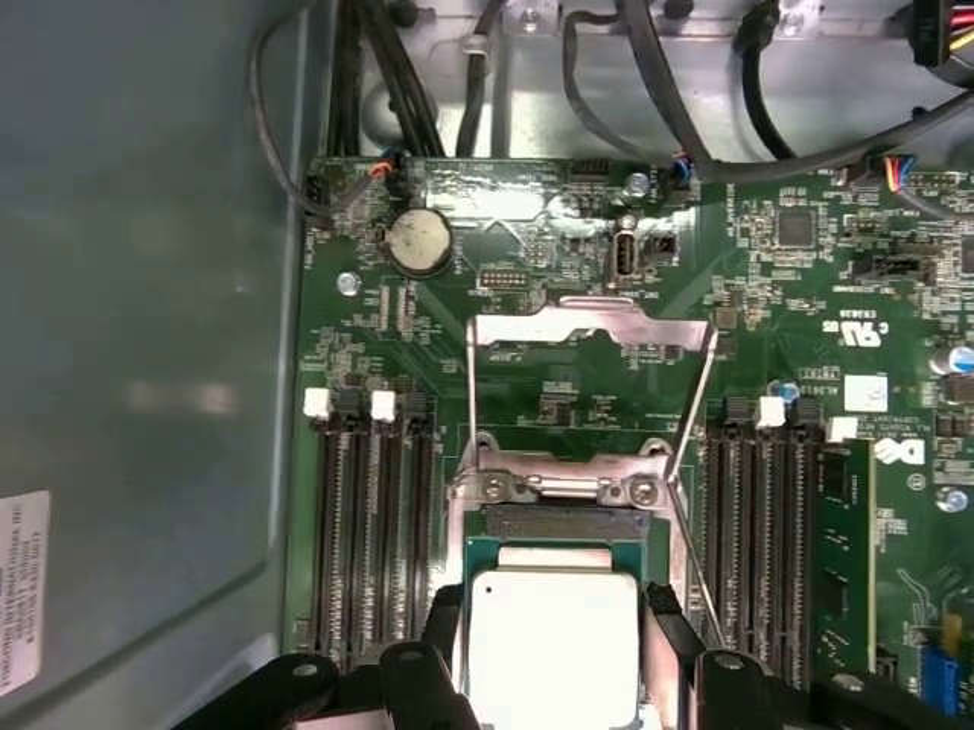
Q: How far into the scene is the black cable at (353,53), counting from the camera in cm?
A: 21.9 cm
